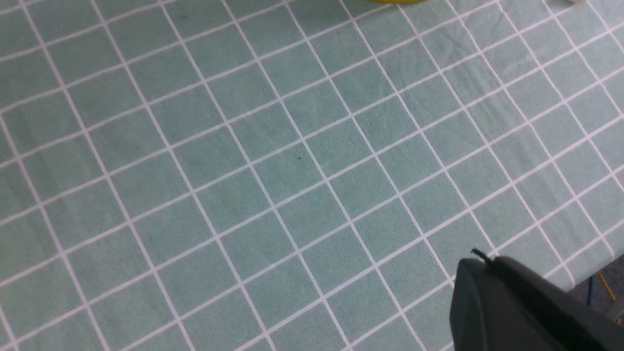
depth check: the spot at (403, 48) vs the spot at (264, 290), which is farther
Answer: the spot at (403, 48)
What's the depth of the spot at (518, 163) in this frame? Report lengths in centimetres. Round it.
Answer: about 40cm
Relative to the spot at (229, 292), how far back does the spot at (196, 38) sit? Report lengths in centimetres. Round it.
Answer: about 5cm
From where this photo was taken, how far away is the spot at (146, 303)? Report lengths in centimetres. Round it.
Answer: about 31cm
If I'm looking through this camera, how far away is the spot at (248, 144)? Report lengths in centimetres. Round it.
Answer: about 36cm
